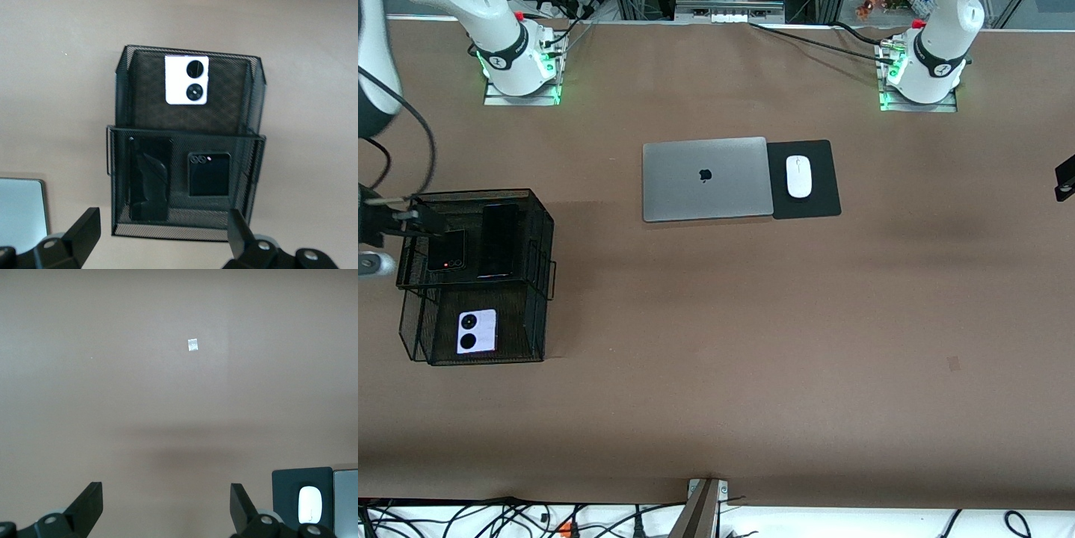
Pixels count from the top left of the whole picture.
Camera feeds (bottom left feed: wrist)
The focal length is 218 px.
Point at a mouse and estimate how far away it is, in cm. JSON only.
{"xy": [309, 504], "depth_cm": 57.8}
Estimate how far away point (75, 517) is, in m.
0.114
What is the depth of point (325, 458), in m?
0.581
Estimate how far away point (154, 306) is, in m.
0.559
